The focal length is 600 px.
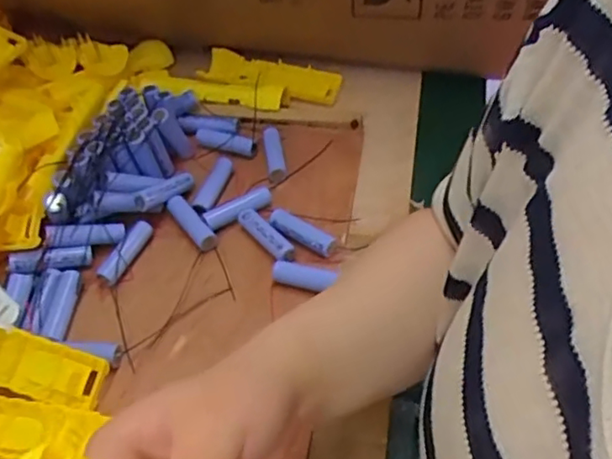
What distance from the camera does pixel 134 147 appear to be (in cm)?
55.2

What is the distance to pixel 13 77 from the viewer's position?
2.299 ft

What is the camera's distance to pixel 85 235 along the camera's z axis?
0.53 m

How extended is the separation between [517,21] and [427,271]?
34.7 cm

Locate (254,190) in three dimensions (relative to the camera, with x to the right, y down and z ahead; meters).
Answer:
(-0.048, -0.036, 0.560)

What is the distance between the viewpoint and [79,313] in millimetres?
511

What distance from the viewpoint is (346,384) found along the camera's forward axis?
32.5cm

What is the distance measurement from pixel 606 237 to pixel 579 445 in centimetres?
7.2

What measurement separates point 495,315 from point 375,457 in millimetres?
209

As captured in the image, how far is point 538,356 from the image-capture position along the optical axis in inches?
8.96

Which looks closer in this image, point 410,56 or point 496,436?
point 496,436

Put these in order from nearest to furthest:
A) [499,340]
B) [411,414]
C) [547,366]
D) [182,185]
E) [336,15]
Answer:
[547,366] < [499,340] < [411,414] < [182,185] < [336,15]

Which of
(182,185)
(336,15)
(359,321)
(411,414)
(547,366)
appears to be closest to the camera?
(547,366)

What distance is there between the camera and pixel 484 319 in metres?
0.26

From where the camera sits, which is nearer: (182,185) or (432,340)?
(432,340)

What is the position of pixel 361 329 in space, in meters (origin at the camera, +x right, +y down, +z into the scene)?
(0.031, 0.056, 0.338)

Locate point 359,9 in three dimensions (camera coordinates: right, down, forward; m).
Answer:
(0.056, -0.231, 0.632)

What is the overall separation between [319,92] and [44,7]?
36.9 cm

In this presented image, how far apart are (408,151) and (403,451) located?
31.2 centimetres

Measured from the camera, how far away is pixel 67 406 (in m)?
0.44

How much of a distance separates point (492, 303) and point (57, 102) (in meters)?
0.53

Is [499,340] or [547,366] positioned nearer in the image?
[547,366]

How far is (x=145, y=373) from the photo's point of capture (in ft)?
1.52
